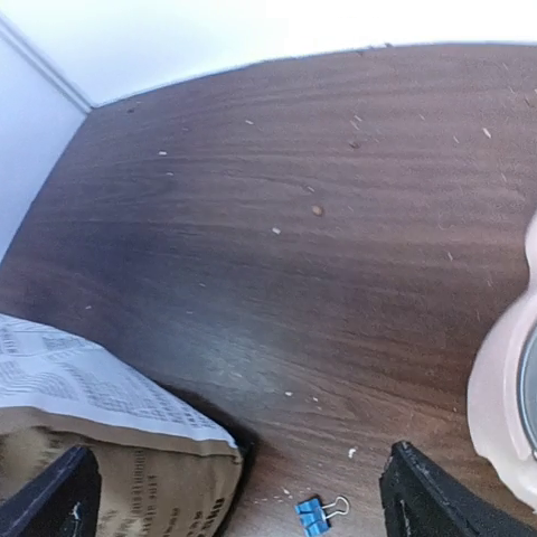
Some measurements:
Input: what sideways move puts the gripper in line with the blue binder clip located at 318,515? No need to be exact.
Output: That's 0.06 metres right.
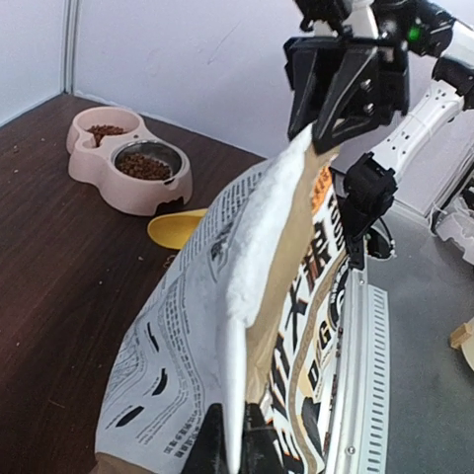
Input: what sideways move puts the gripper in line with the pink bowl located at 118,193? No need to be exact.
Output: That's 0.17 metres left.
